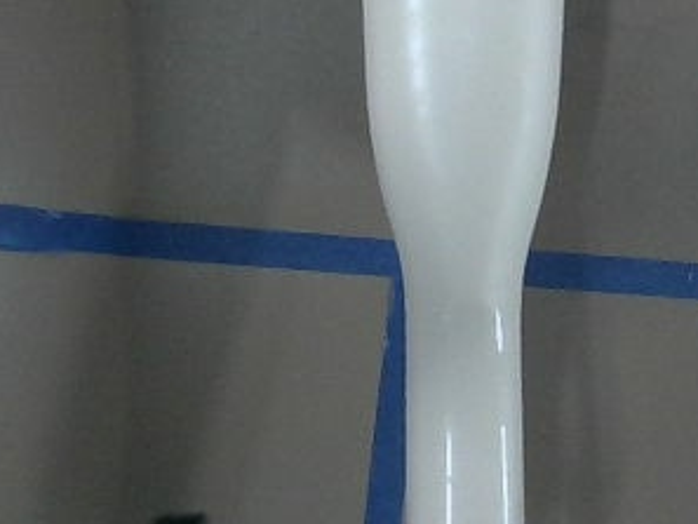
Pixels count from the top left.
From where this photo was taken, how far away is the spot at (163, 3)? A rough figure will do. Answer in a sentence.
That's 10 inches.
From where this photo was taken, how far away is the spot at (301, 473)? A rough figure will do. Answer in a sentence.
That's 12 inches.
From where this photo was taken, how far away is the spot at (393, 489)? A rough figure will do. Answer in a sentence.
That's 12 inches.
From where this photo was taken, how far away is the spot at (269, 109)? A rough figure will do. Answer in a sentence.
That's 10 inches.
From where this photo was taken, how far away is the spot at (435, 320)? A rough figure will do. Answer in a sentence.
That's 8 inches.
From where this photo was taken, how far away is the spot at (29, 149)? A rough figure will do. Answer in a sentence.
That's 10 inches.
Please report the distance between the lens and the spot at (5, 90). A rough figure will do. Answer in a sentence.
I'd estimate 10 inches.
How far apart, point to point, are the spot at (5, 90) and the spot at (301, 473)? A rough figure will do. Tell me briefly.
About 5 inches apart.
